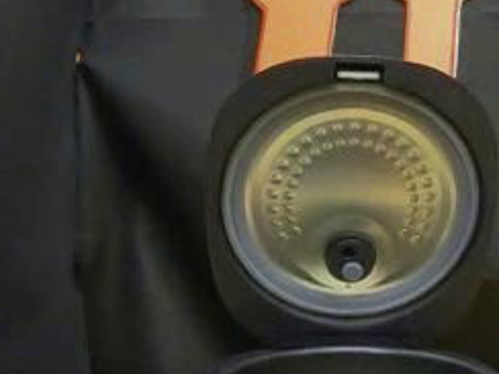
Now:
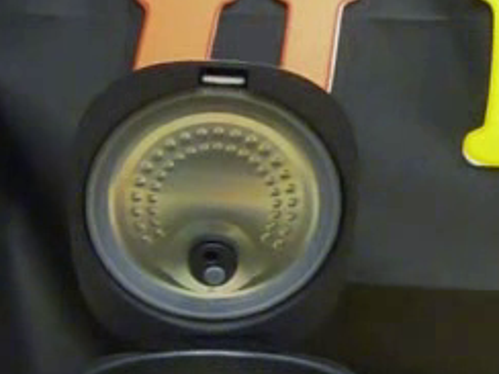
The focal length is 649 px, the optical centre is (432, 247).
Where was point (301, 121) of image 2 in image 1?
[438, 115]
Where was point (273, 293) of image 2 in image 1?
[411, 288]
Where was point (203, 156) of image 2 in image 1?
[339, 152]
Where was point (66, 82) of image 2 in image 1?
[187, 84]
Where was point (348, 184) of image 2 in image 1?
[486, 178]
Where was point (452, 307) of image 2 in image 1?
out of view
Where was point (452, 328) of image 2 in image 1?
out of view
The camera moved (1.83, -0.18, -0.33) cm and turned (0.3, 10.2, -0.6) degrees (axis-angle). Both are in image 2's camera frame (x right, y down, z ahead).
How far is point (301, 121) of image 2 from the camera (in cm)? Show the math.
In image 1: (438, 115)
Lens distortion: too large to triangulate
Estimated depth ≈ 43.9 cm
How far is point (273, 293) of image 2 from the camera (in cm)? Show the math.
In image 1: (411, 288)
Lens distortion: too large to triangulate
Estimated depth ≈ 48.8 cm
